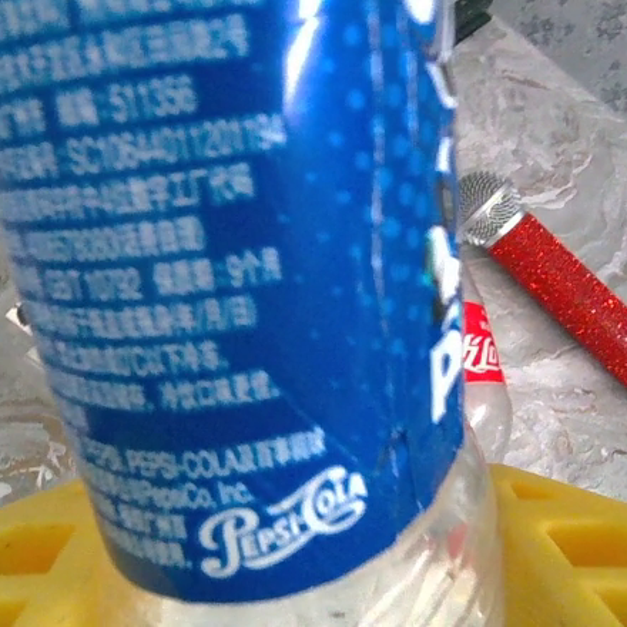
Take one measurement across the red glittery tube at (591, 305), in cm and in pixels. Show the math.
Actual size ≈ 3.9 cm
Opposite edges: (566, 331), (609, 289)
Size in the image = √((609 − 566)² + (331 − 289)²) = 60 px
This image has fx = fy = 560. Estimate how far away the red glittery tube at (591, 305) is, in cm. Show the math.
Depth = focal length × actual size / size in the image = 560 × 3.9 / 60 = 36.4 cm
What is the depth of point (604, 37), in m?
0.576
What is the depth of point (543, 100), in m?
0.510
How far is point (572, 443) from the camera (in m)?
0.351
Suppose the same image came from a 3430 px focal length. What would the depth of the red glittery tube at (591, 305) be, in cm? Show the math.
Depth = focal length × actual size / size in the image = 3430 × 3.9 / 60 = 222.9 cm
